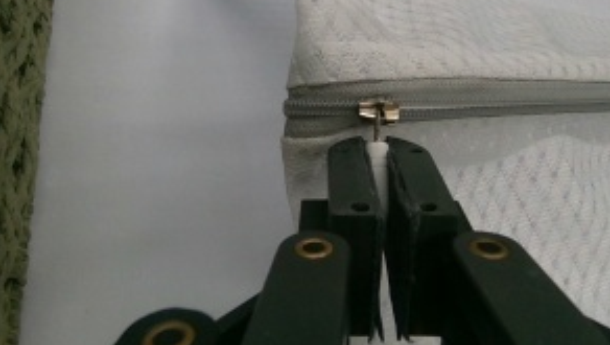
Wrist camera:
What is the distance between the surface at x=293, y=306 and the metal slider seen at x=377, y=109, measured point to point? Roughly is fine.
7 cm.
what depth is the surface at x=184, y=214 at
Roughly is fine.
14 cm.
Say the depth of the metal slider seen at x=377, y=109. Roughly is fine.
12 cm.
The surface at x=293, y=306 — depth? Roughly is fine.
6 cm.
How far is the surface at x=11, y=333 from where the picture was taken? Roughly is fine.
10 cm.
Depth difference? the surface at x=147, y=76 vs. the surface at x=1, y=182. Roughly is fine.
6 cm.
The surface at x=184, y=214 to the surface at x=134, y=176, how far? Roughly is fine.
2 cm.
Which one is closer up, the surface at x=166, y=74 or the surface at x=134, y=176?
The surface at x=134, y=176.
